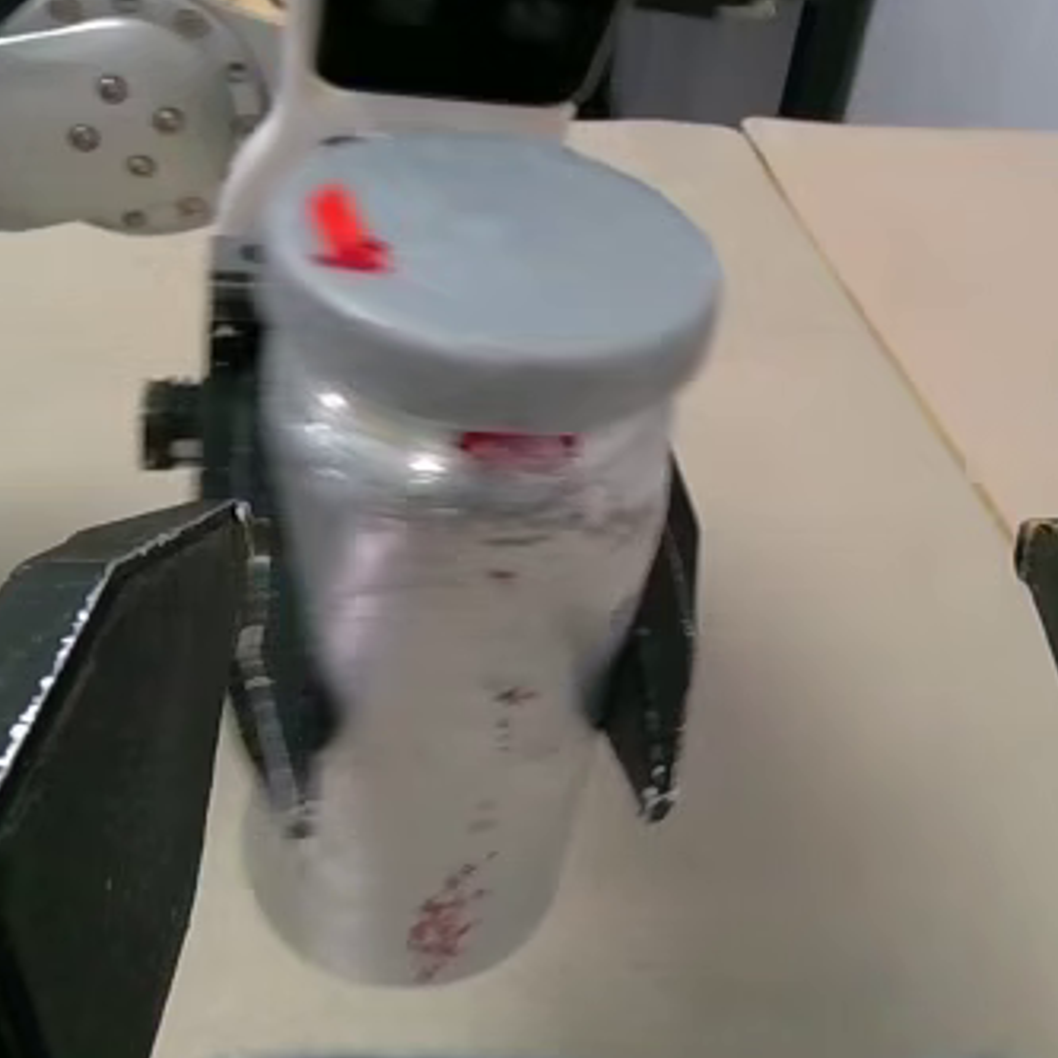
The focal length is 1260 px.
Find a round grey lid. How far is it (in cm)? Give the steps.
Location: (478, 281)
Endpoints: (265, 272), (716, 295)
Apparent span = sqrt((716 - 265)**2 + (295 - 272)**2) = 452 px
True span ~ 4.6 cm
Depth = focal length * true span / apparent span = 1260 * 4.6 / 452 = 12.8 cm
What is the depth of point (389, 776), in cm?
15.4
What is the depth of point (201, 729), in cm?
8.8
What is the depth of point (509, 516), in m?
0.129
